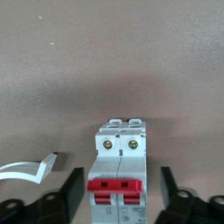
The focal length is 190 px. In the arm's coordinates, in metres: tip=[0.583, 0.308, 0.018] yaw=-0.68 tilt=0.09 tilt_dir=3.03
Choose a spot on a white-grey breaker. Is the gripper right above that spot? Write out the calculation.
White-grey breaker: pixel (120, 154)
Where the gripper would land: (122, 175)
Offset right in the picture ~ 0.002 m
Offset up in the picture ~ 0.029 m
Picture right, in the arm's axes = (cos(yaw), sin(yaw)) = (cos(-0.68), sin(-0.68)) = (0.778, -0.629)
Picture up, in the arm's axes = (-sin(yaw), cos(yaw)) = (0.629, 0.778)
Move = offset right * picture right + offset up * picture up = 0.002 * (0.778, -0.629) + 0.029 * (0.629, 0.778) = (0.020, 0.021) m
New position = tip + move = (0.583, 0.308) + (0.020, 0.021) = (0.603, 0.329) m
Distance to move = sqrt(0.020**2 + 0.021**2) = 0.029 m
Lined up (within 0.02 m)? 0.029 >= 0.02, so no
